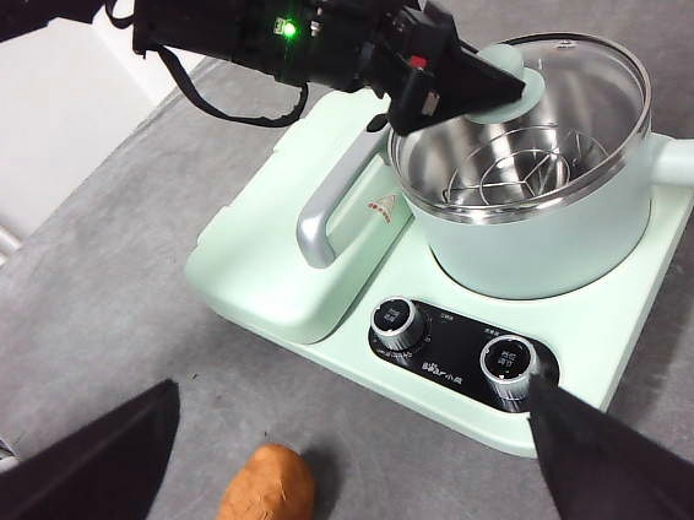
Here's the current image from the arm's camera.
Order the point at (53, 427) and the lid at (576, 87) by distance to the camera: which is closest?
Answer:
lid at (576, 87)
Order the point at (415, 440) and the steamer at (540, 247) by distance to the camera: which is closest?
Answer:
steamer at (540, 247)
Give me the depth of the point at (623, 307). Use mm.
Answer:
333
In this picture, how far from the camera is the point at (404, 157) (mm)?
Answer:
371
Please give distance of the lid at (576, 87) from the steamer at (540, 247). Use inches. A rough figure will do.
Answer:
4
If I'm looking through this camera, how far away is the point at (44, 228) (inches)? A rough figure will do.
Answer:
34
